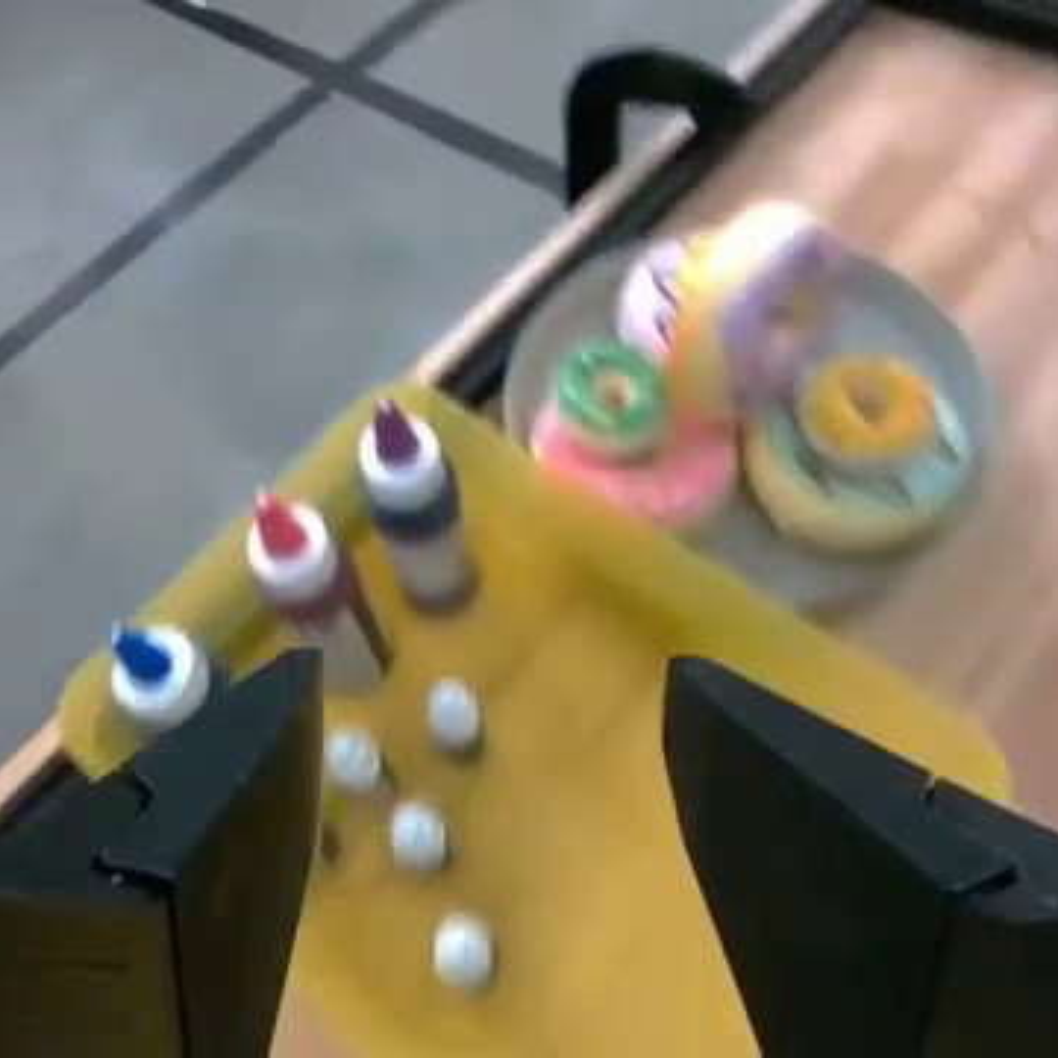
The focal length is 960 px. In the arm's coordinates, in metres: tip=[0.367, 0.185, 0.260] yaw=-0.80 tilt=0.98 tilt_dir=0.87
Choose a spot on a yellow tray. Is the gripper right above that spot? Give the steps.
Yellow tray: at (603, 601)
Going straight down, the gripper lands at: (577, 1037)
Error right in the image ~ 0.025 m
Error up in the image ~ 0.154 m
Image right, in the arm's axes = (cos(yaw), sin(yaw)) = (cos(-0.80), sin(-0.80)) = (0.697, -0.717)
Image up, in the arm's axes = (-sin(yaw), cos(yaw)) = (0.717, 0.697)
Move = error right * image right + error up * image up = 0.025 * (0.697, -0.717) + 0.154 * (0.717, 0.697) = (0.128, 0.089) m
Goal = tip + move = (0.367, 0.185) + (0.128, 0.089) = (0.495, 0.274) m
Distance to move = sqrt(0.128**2 + 0.089**2) = 0.156 m
Lined up (within 0.02 m)? 0.156 >= 0.02, so no
